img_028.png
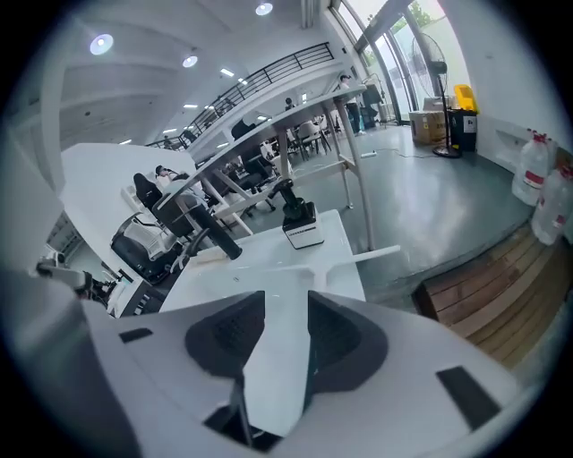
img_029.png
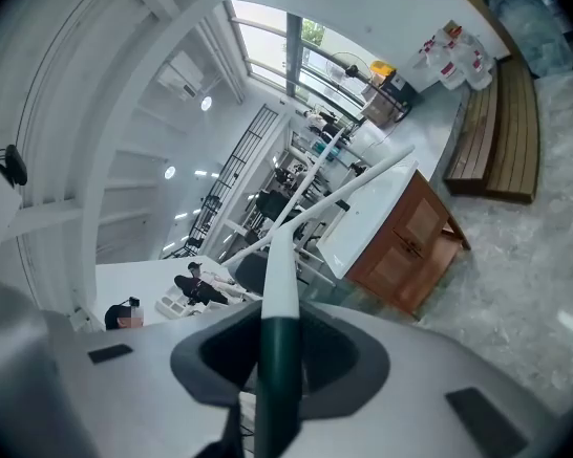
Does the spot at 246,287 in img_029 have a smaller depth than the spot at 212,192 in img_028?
no
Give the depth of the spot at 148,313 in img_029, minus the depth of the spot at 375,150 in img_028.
25.0 inches
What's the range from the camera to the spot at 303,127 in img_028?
90.1 inches
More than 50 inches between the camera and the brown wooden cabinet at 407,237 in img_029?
no
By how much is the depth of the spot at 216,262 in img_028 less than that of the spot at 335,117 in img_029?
147.4 inches
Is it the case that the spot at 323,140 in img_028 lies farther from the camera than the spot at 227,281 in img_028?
yes
